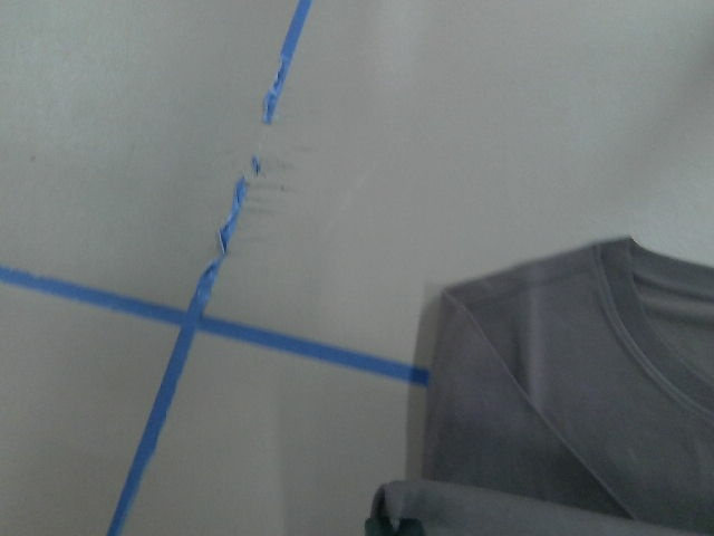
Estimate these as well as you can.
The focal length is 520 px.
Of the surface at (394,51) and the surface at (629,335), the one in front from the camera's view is the surface at (629,335).
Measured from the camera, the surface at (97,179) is 0.35 metres away.
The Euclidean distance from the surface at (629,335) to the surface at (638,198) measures 0.10 metres.
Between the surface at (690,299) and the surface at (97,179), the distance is 0.39 metres.
